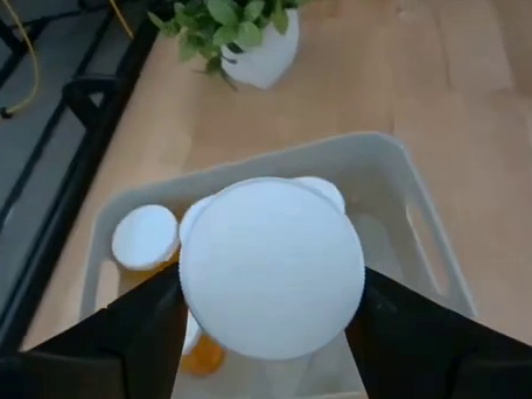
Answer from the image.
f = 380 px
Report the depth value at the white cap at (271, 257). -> 92 millimetres from the camera.
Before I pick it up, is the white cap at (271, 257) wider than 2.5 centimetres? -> yes
